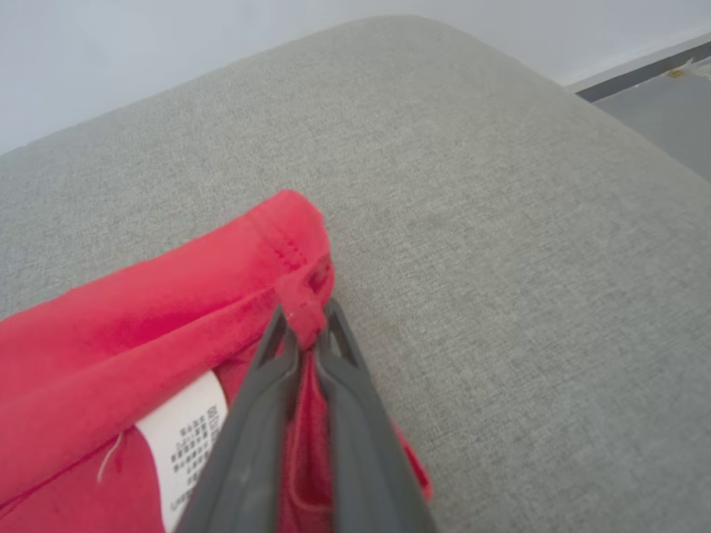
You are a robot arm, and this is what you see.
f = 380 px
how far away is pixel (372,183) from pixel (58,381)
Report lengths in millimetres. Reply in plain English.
Taking depth into account, pixel (58,381) and pixel (372,183) are 156 millimetres apart.
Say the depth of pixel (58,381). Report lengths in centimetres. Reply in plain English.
The estimated depth of pixel (58,381) from the camera is 12.1 centimetres.
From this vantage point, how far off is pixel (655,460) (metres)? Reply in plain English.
In camera coordinates, pixel (655,460) has a depth of 0.113 metres.
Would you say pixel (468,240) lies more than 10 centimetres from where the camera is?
yes
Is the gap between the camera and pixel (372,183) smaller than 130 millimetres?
no
